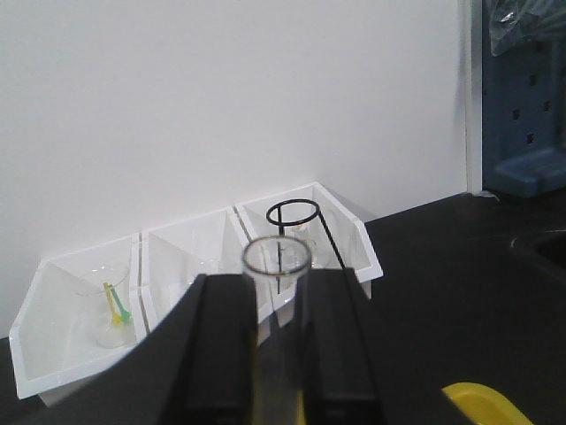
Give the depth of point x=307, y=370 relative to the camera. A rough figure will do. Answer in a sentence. From the viewpoint of this photo, point x=307, y=370 is 9 cm away.
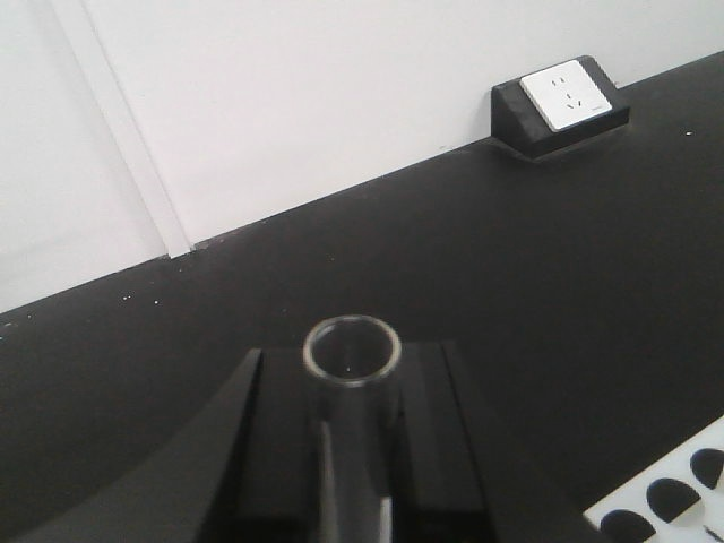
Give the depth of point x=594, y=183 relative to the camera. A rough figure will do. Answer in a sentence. From the viewpoint of this photo, point x=594, y=183 is 63 cm away.
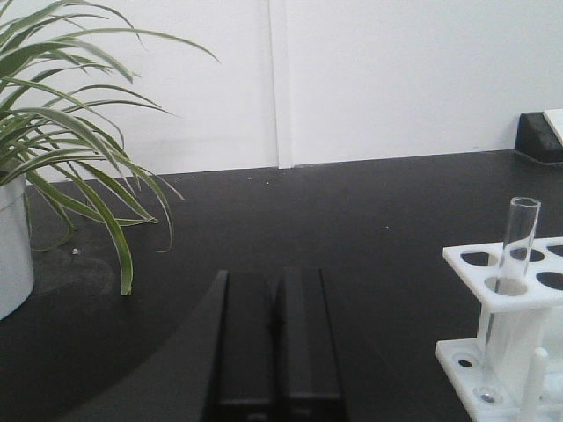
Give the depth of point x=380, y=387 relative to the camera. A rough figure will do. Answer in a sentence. From the viewpoint of this photo, point x=380, y=387 is 7 cm away.
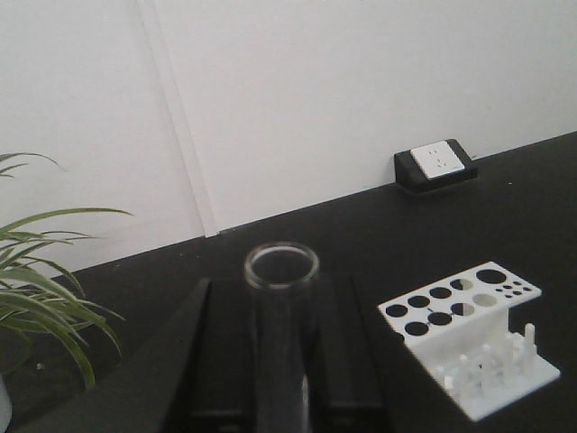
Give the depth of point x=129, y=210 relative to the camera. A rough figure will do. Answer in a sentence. From the viewpoint of this photo, point x=129, y=210 is 88 cm away.
